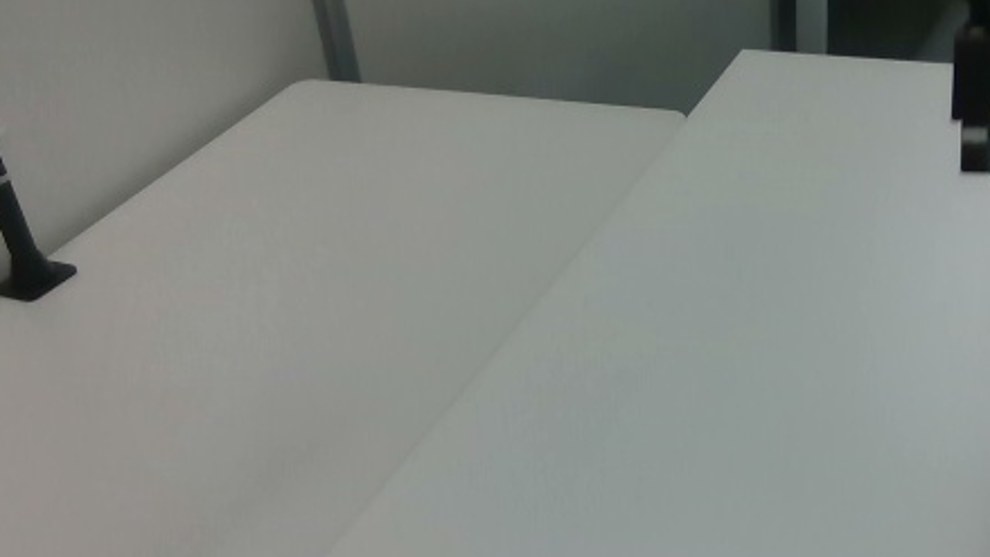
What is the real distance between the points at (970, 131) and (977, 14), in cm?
7.6
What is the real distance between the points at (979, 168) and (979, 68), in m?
0.08
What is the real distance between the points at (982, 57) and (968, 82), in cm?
1.8
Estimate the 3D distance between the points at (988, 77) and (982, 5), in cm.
5.1
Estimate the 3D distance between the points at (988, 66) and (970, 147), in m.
0.07
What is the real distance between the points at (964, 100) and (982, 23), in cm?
5.0
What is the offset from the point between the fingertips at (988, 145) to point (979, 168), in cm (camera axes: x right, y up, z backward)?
-1.7, -2.5, 4.6
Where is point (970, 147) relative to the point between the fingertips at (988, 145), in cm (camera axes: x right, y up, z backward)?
-2.5, -1.2, 5.3
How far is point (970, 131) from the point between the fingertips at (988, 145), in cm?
6.5
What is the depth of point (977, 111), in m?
0.91
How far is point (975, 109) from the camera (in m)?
0.91
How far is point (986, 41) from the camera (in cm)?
88.3
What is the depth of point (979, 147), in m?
0.94
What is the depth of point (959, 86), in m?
0.90
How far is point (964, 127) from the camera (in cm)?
93.9
